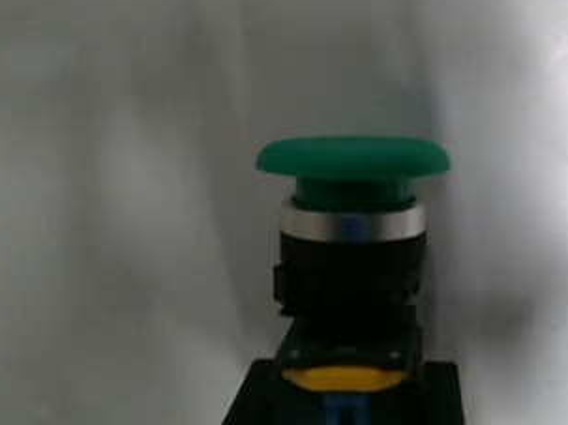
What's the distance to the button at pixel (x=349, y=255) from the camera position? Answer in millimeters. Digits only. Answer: 139
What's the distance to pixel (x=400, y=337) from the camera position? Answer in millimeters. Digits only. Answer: 140
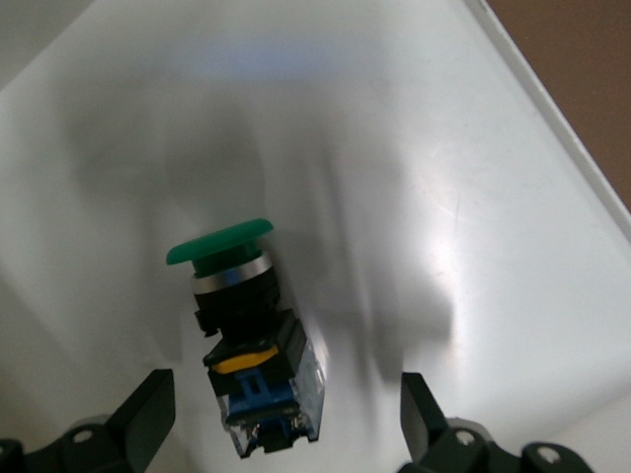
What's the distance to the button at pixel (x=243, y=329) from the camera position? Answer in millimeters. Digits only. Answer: 137
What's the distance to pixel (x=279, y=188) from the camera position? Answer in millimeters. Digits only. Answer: 158
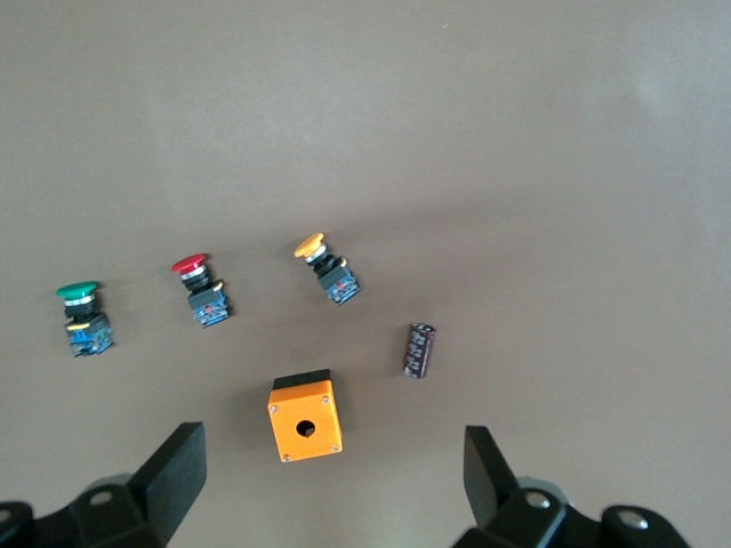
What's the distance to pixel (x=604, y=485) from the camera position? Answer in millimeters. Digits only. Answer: 643
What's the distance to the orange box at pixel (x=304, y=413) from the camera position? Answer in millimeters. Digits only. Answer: 498
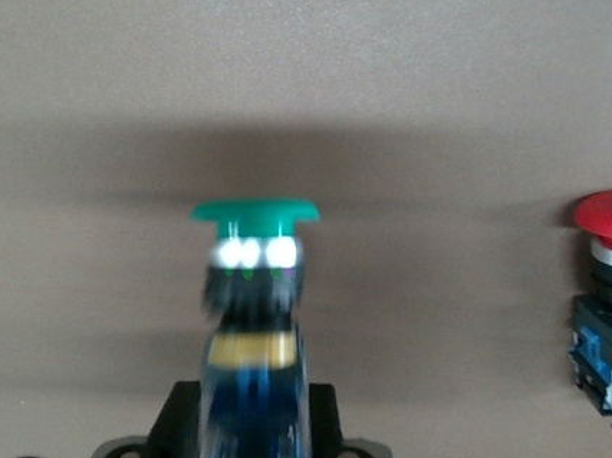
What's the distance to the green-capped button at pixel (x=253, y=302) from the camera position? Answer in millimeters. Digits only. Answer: 167
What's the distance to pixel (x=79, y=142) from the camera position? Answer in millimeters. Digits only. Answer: 192
